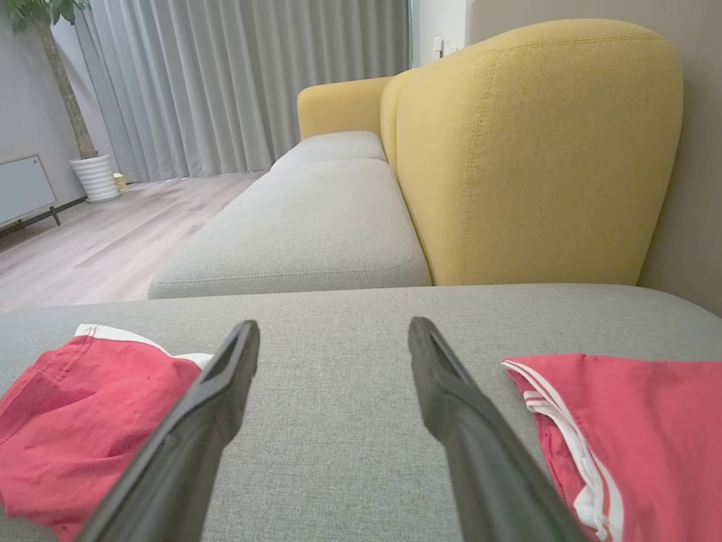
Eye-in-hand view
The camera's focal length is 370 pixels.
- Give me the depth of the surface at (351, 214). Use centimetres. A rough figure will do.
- 88cm
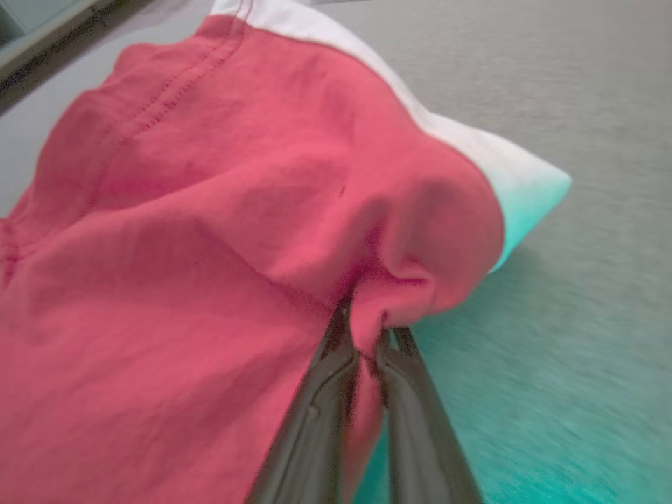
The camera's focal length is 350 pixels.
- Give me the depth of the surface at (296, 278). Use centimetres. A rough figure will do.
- 9cm
